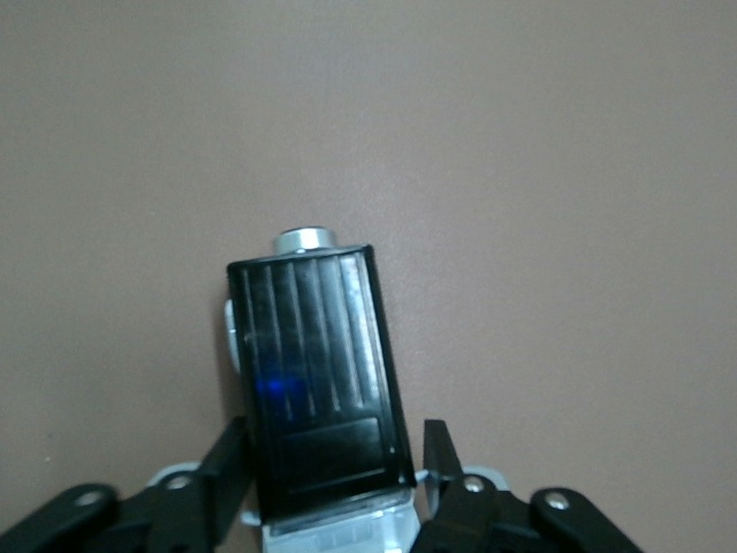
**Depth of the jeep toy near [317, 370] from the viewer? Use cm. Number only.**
12.6

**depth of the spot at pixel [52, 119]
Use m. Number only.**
0.174

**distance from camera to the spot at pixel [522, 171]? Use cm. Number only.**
21.4

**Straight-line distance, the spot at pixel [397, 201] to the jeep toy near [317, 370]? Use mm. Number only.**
97

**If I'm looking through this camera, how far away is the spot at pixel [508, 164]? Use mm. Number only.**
213

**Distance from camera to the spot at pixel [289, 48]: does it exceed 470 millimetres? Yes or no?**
No.

